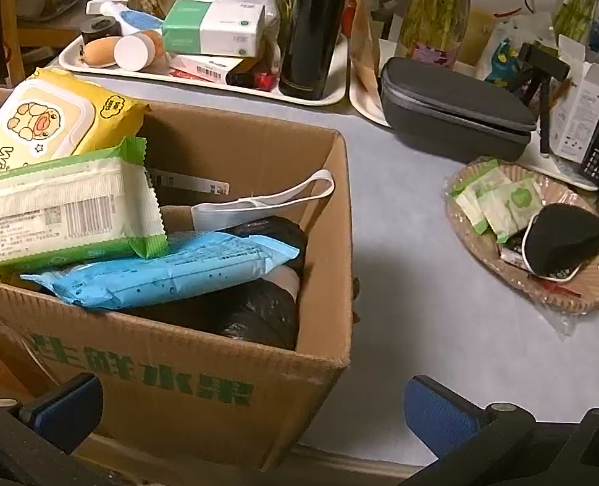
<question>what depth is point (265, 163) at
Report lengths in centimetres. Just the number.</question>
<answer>30.6</answer>
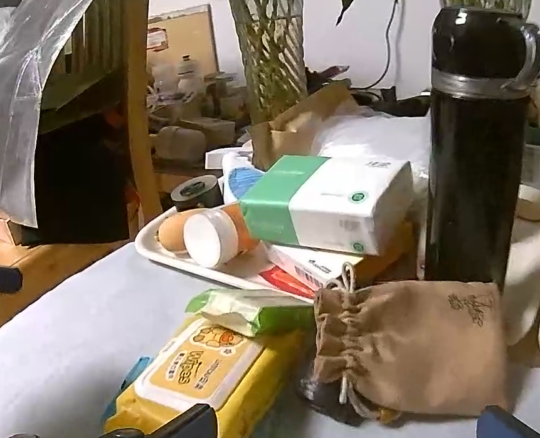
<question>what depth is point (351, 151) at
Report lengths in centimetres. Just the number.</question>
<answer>46.9</answer>
